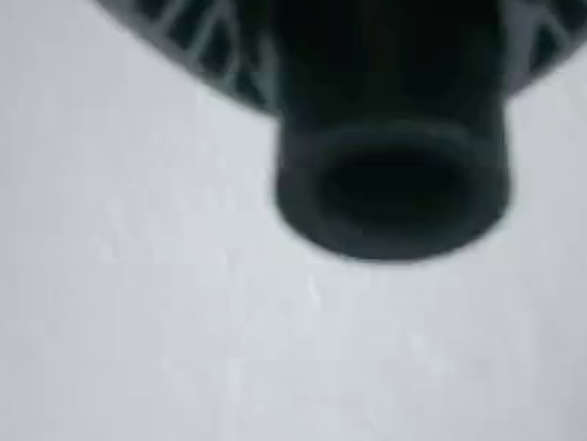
* **closest between the point at (265, 129) and the point at (226, 2):** the point at (226, 2)
* **the point at (501, 18) distance to camera:** 82 millimetres
* **the point at (226, 71) distance from lens:** 91 millimetres
* **the point at (450, 35) depth estimate:** 76 millimetres
